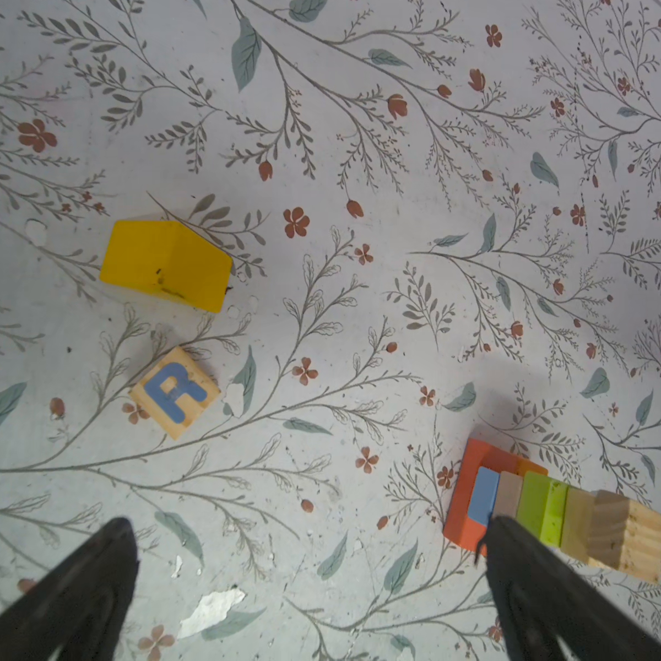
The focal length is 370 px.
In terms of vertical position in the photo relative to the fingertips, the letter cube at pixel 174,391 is further up.
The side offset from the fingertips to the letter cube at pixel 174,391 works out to 6.4 centimetres to the left.
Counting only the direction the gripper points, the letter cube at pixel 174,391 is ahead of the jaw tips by 8.2 centimetres.
